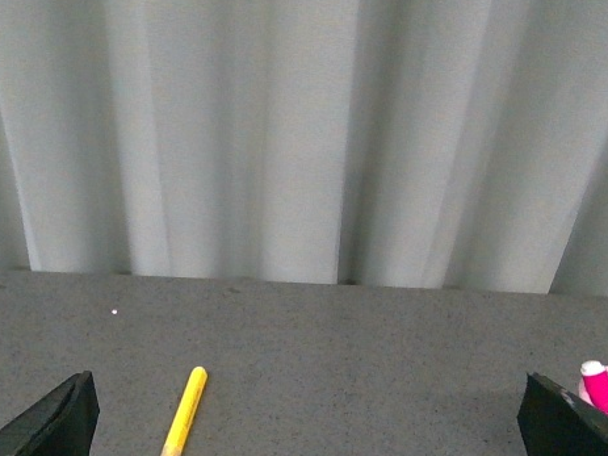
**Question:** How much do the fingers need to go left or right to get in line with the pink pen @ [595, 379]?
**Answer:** Right: 24.7 cm.

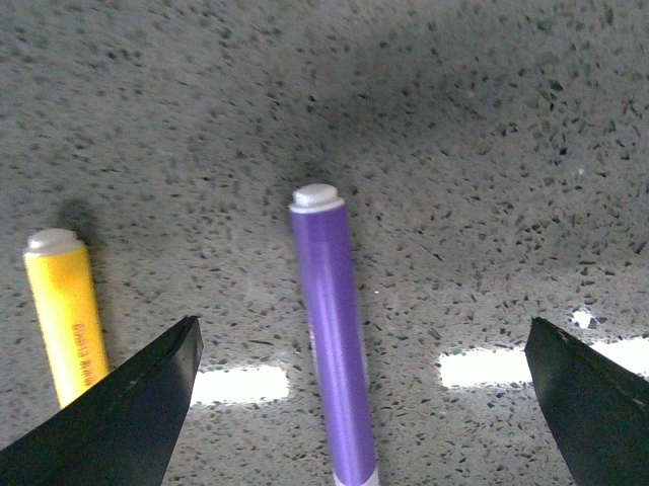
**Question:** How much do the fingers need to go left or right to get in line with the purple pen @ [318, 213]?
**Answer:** Left: 1.0 cm.

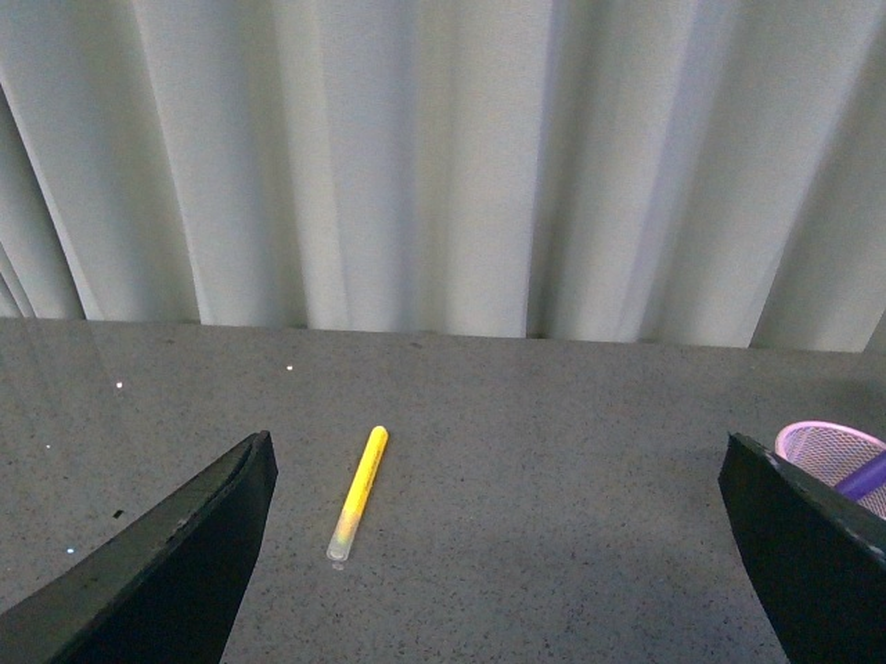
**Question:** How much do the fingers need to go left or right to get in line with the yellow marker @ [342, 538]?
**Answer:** Left: 8.1 cm.

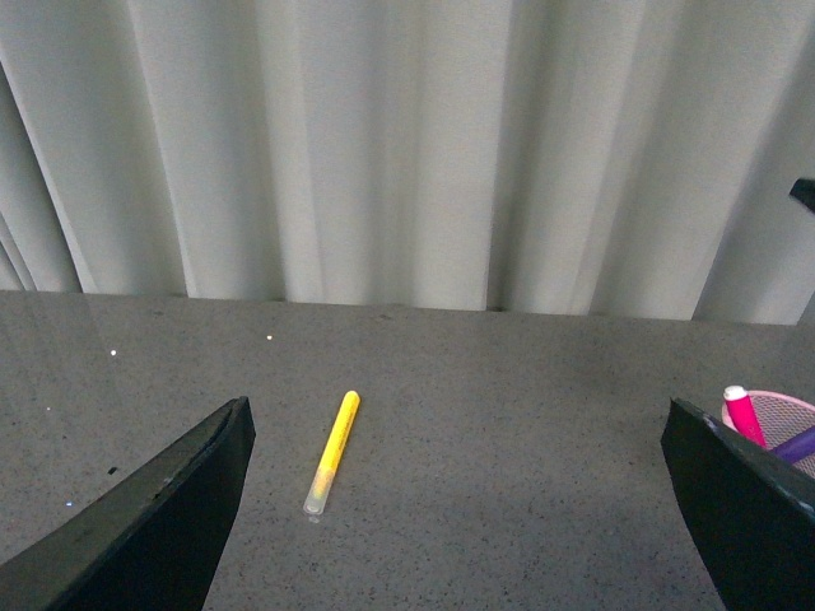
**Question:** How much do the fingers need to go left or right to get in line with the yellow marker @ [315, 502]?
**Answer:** Left: 8.1 cm.

